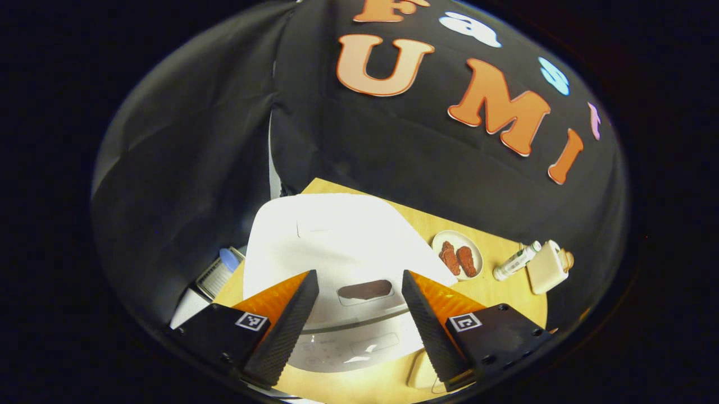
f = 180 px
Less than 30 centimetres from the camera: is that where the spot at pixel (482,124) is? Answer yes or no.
no
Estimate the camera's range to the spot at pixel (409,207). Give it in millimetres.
702
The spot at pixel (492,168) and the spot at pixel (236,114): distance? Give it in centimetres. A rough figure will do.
94
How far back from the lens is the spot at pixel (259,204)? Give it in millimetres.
867
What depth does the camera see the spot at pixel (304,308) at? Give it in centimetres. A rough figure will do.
11
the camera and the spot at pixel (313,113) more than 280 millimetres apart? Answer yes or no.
yes
